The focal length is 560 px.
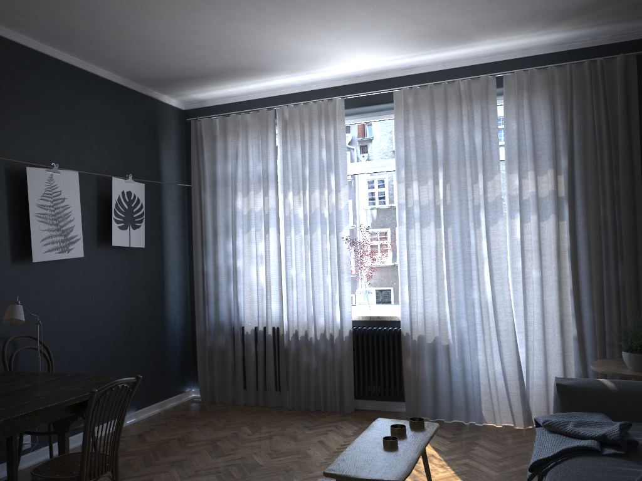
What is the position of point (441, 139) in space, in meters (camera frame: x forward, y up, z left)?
(4.60, 0.91, -0.99)

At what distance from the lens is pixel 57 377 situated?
3.16 m

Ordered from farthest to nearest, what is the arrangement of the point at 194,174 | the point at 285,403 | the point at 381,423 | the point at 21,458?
the point at 194,174, the point at 285,403, the point at 21,458, the point at 381,423

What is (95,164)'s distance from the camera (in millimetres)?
4552

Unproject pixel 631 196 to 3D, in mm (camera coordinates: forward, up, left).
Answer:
(4057, 387, -2267)

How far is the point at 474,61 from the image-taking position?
4659 mm

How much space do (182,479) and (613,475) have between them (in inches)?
96.2

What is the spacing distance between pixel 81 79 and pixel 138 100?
2.24 ft

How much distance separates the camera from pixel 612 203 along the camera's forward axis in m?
4.08

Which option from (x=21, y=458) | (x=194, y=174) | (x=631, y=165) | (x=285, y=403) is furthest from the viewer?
(x=194, y=174)

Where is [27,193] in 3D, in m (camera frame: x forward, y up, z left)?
(3.93, 0.40, 2.07)

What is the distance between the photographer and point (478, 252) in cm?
441

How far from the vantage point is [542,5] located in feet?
12.2

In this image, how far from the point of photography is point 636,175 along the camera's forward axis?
13.4ft

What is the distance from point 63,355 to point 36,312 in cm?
41

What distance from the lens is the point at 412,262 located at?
4.63 metres

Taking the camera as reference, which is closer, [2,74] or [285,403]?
[2,74]

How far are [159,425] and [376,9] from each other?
3.67 metres

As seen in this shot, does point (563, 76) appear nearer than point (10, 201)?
No

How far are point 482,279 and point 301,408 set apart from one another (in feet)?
6.46

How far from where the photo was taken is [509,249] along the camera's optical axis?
4399mm

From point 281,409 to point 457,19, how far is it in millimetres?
3539

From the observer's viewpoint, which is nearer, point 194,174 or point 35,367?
point 35,367
